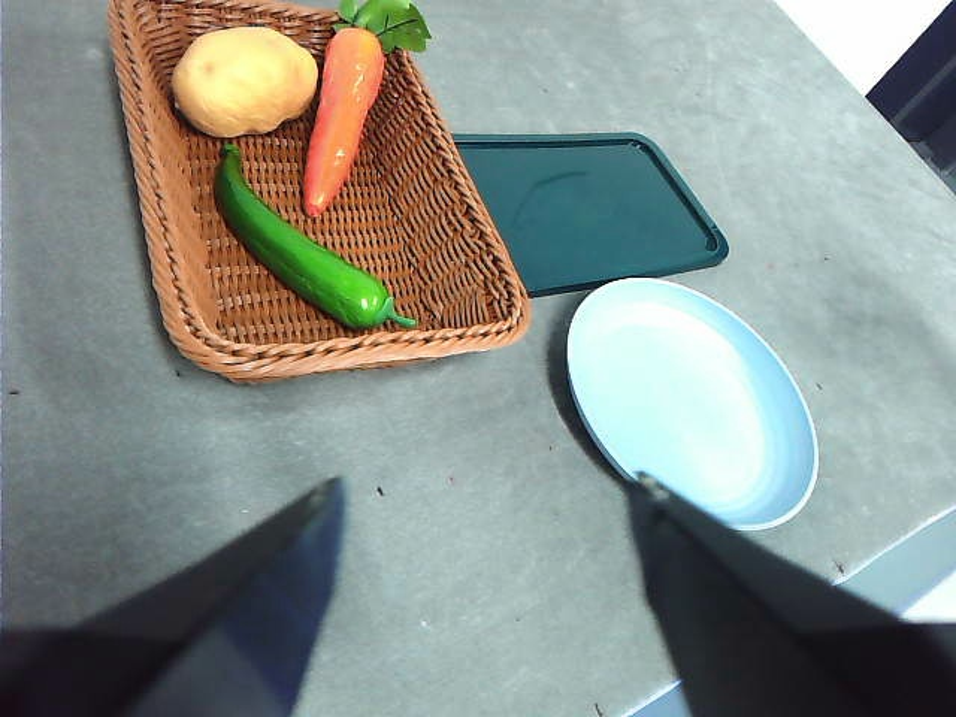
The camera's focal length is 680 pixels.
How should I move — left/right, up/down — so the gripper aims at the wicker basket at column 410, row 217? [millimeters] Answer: left: 54 mm and up: 1 mm
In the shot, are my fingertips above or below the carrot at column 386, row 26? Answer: below
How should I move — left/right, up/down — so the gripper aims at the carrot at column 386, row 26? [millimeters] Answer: left: 70 mm and up: 121 mm
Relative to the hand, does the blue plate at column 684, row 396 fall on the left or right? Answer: right
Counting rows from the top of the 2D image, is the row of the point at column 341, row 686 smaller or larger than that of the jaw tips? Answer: larger
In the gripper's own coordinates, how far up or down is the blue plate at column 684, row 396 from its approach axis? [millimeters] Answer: down: 125 mm
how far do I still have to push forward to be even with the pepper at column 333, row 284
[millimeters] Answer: approximately 258 mm
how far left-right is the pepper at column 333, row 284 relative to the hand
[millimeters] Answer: left: 86 mm
